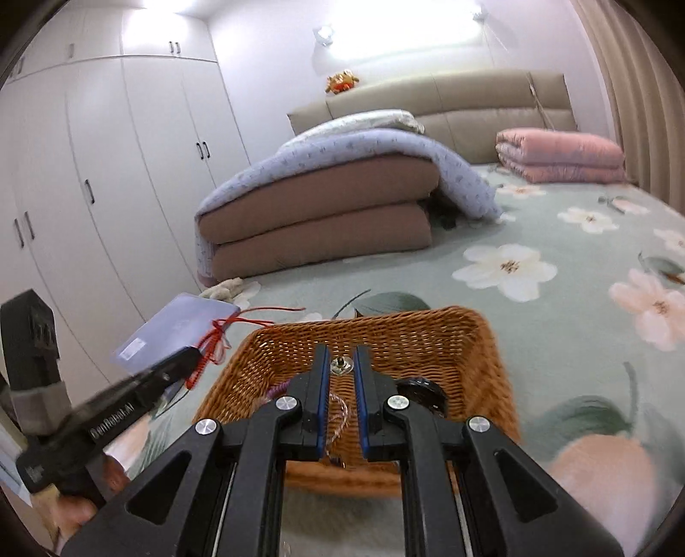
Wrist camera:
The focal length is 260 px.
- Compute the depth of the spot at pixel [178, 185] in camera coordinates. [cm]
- 125.3 cm
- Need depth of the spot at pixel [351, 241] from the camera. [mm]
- 589 mm
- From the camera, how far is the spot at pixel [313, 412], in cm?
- 7.6 cm
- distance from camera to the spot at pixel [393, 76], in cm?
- 129.9 cm
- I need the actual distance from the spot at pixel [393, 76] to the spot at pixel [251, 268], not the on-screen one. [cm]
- 157.2 cm
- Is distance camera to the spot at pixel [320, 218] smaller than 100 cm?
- yes
